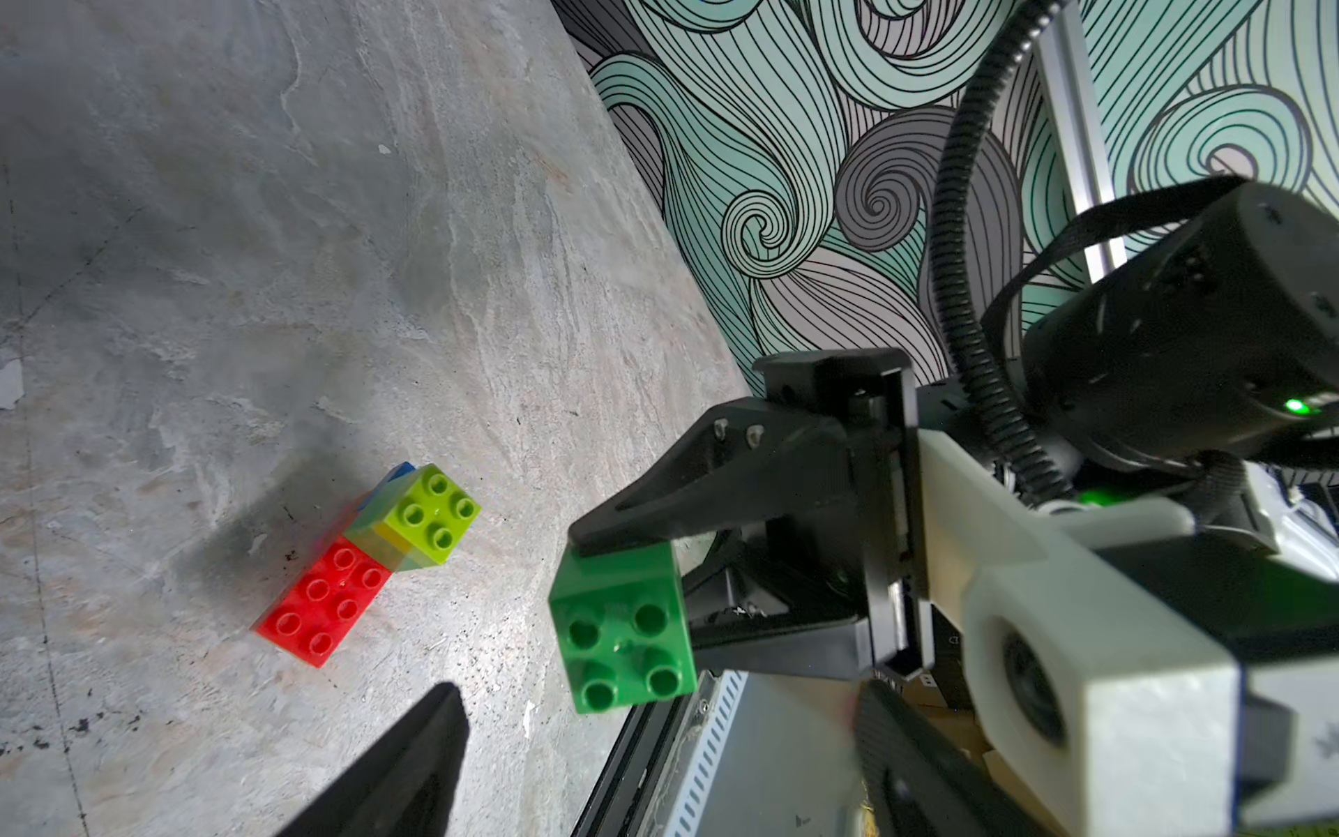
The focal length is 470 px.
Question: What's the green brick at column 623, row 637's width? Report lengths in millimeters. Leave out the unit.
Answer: 33

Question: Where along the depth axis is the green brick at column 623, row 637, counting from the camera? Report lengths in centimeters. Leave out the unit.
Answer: 12.0

